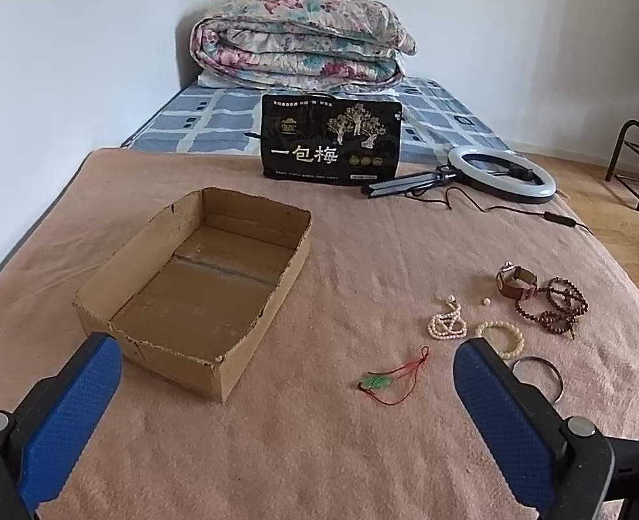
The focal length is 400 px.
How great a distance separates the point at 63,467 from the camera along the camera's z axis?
73mm

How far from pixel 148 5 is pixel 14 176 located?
2.178 ft

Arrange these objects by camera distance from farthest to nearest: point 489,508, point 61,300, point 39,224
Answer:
point 39,224 > point 61,300 > point 489,508

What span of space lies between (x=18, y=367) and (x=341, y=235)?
0.450 meters

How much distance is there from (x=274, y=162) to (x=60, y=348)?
18.10 inches

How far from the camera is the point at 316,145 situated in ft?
2.172

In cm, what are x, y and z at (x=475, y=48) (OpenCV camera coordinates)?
(75.8, -96.6, 161.9)

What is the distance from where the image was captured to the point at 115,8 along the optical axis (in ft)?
2.183

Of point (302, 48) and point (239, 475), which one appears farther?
point (302, 48)

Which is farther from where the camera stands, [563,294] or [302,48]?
[302,48]

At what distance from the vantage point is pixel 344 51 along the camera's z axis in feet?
3.937

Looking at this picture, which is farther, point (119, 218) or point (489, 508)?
point (119, 218)

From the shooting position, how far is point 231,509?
268mm

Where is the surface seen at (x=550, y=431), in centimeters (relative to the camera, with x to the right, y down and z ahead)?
(5.2, 3.9, 7.5)

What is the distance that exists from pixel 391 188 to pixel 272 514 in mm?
542

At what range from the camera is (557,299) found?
1.620 ft

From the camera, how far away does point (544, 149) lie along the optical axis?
194.0 cm

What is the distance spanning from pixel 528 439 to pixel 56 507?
0.339 m

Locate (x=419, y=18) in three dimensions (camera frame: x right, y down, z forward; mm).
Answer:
(471, -1060, 1536)

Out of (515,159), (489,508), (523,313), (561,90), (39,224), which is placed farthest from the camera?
(561,90)

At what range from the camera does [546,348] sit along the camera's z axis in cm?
42.4

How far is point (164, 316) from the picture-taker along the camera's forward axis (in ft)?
1.343

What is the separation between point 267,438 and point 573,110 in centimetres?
226.4
